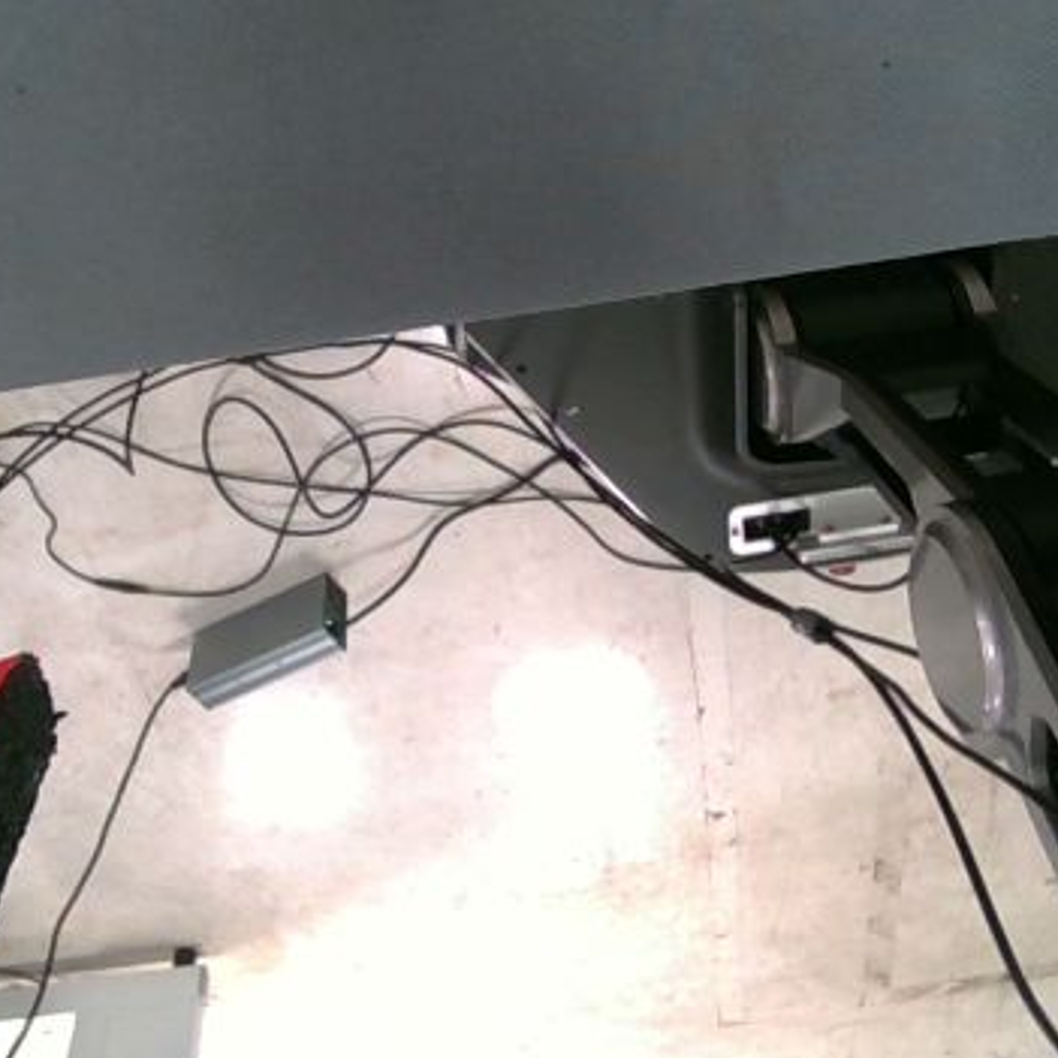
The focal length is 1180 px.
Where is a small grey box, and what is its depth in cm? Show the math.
Position in the image: (278, 637)
Edges: (189, 675), (346, 606)
Span in pixels = √((346 − 189)² + (675 − 606)²) = 171 px
Physical span ≈ 21.0 cm
Distance from the camera = focal length × physical span / span in pixels = 1180 × 21.0 / 171 = 144.9 cm
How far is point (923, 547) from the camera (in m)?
0.58
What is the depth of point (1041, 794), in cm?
48.8
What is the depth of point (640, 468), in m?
0.97
